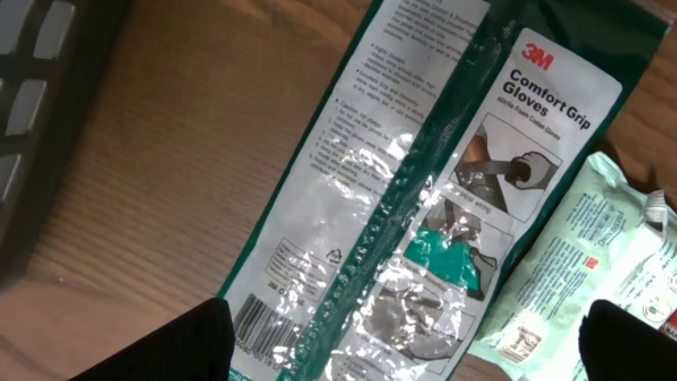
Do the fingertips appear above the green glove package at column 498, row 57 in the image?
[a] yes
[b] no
b
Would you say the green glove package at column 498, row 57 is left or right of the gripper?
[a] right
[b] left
a
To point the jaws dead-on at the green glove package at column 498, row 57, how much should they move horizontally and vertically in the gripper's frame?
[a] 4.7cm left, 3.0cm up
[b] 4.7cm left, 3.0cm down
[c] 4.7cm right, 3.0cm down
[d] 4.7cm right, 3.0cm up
d
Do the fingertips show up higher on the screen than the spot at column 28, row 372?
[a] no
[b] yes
b
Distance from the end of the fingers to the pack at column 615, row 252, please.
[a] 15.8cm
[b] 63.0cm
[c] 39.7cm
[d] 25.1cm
a
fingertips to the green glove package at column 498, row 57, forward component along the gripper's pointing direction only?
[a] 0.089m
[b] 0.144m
b
